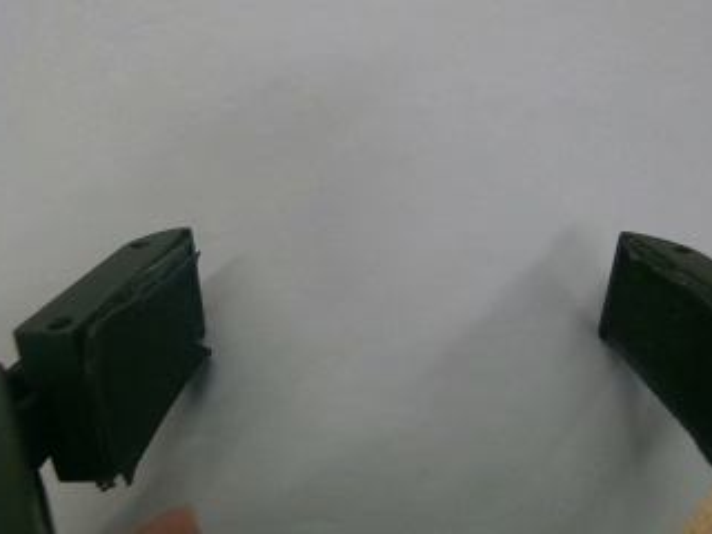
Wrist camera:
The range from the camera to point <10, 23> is 13.0 centimeters.
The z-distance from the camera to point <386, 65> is 12.4 centimeters.
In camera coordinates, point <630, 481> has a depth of 8.9 centimeters.
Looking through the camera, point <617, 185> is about 11.2 centimeters away.
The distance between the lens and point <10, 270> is 10.4 centimeters.
